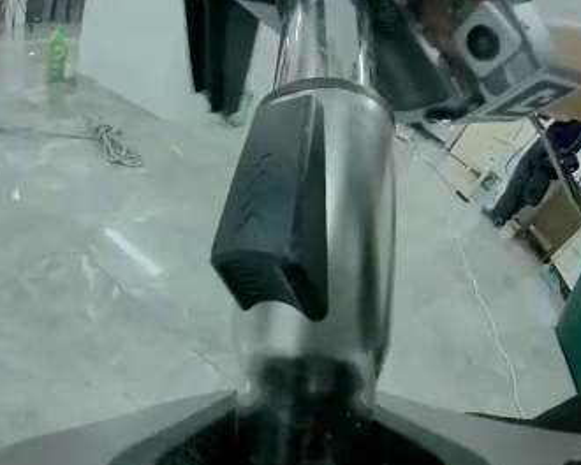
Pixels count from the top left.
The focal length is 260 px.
Prompt: For the spot at [419, 206] and the spot at [87, 194], which is farther from the camera?
Response: the spot at [419, 206]

Prompt: Is the spot at [67, 221] farther from the camera than the spot at [495, 261], or is it the other way around?
Response: the spot at [495, 261]

Prompt: Which has more distance from the camera: the spot at [92, 413] or the spot at [456, 110]?
Response: the spot at [92, 413]

